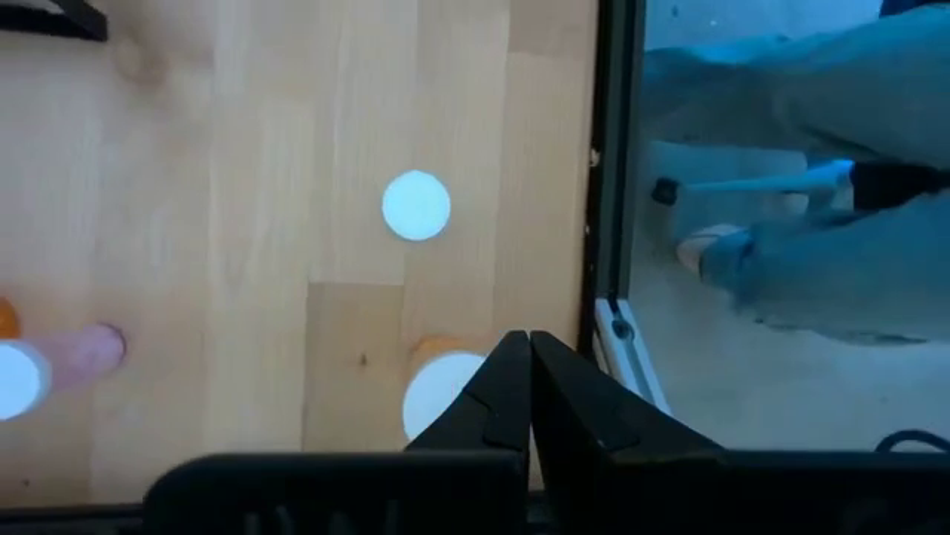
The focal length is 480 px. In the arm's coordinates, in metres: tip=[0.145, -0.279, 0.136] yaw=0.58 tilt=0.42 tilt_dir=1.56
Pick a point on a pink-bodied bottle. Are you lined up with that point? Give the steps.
Pink-bodied bottle: at (54, 363)
Where the gripper would land: (432, 309)
Gap right in the image ≈ -0.146 m
Gap up in the image ≈ -0.013 m
Image right, in the arm's axes = (cos(yaw), sin(yaw)) = (cos(0.58), sin(0.58)) = (0.836, 0.548)
Image up, in the arm's axes = (-sin(yaw), cos(yaw)) = (-0.548, 0.836)
Move = gap right × image right + gap up × image up = -0.146 × (0.836, 0.548) + (-0.013) × (-0.548, 0.836) = (-0.115, -0.091) m
New position = tip + move = (0.145, -0.279) + (-0.115, -0.091) = (0.030, -0.370) m
Distance to move = √((-0.115)² + (-0.091)²) = 0.147 m
Lined up (within 0.02 m)? 0.147 ≥ 0.02, so no
